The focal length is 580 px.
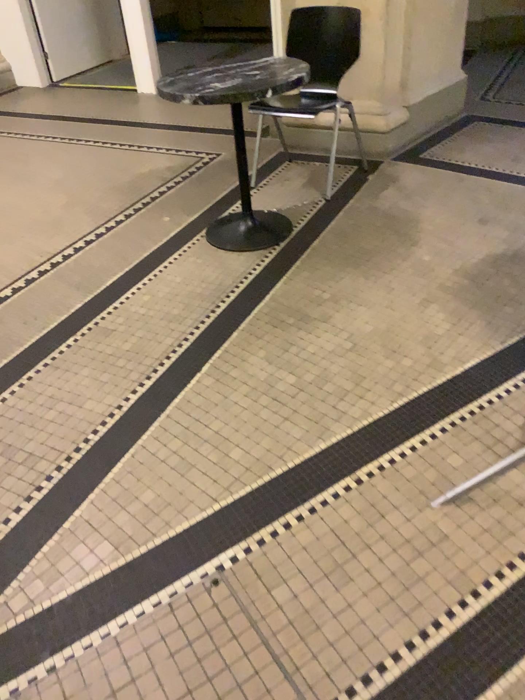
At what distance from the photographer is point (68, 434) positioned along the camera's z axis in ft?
5.94

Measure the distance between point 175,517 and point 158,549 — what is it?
0.33 ft

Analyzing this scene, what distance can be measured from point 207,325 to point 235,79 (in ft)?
3.36

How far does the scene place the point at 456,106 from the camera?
4.00 m

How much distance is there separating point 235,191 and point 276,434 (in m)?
1.87

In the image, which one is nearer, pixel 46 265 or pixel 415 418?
pixel 415 418

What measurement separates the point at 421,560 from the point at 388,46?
2.94 m

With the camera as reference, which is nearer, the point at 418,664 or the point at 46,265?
the point at 418,664

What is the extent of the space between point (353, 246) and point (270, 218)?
49 centimetres

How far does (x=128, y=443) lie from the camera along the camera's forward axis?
1.76 m

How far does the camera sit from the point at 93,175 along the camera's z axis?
12.1 feet

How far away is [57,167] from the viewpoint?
389cm

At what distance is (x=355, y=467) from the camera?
1.62 m

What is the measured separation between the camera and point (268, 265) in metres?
2.57

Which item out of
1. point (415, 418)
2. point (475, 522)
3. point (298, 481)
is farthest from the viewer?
point (415, 418)

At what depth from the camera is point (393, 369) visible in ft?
6.35

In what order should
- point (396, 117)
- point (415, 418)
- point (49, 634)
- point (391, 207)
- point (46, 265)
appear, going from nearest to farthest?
point (49, 634)
point (415, 418)
point (46, 265)
point (391, 207)
point (396, 117)

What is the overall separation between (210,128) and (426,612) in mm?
3773

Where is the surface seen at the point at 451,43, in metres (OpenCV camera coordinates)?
(1.22, -1.92, 3.72)

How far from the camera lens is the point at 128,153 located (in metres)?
3.98

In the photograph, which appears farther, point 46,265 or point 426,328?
point 46,265

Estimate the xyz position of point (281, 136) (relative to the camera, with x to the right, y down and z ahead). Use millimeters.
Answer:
(134, -1354, 3809)

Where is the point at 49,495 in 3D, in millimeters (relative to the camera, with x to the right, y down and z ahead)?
(-596, 428, 1625)
